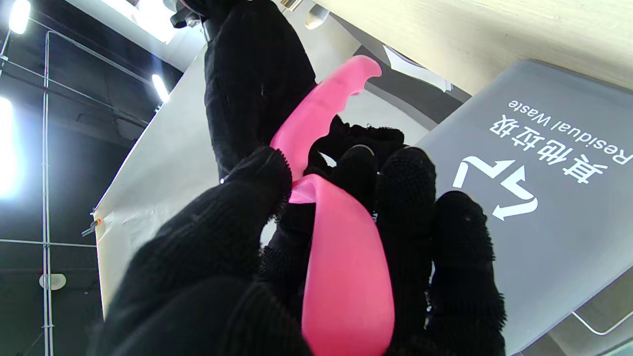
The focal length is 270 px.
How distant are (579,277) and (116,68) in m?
5.853

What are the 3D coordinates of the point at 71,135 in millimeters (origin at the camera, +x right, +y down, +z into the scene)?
(-2954, -617, 3316)

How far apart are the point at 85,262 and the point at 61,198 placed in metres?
0.760

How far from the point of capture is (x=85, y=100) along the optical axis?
12.351ft

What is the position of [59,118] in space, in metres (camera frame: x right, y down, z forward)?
(-3.112, -0.829, 3.320)

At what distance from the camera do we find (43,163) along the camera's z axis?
9.271 ft

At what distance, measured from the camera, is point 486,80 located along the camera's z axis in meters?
0.382

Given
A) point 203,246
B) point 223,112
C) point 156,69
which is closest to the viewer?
point 203,246

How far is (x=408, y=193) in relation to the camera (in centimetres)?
9.3

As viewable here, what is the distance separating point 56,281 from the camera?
2.253 metres

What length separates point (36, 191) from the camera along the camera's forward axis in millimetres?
2583

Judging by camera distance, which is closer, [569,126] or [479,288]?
[479,288]

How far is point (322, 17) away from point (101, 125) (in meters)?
4.223

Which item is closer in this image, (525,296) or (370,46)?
(525,296)

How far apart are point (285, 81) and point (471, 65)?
331mm

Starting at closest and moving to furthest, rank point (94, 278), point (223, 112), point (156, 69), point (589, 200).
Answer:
1. point (223, 112)
2. point (589, 200)
3. point (94, 278)
4. point (156, 69)

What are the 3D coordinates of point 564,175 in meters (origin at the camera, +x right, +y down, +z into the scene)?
(0.212, -0.008, 0.221)

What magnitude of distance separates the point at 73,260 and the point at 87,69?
10.353 ft

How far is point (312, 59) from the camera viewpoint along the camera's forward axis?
2.622ft

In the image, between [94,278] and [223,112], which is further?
[94,278]

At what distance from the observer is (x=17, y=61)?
3268 millimetres

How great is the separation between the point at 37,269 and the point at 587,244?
125.33 inches

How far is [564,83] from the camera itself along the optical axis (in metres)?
0.249
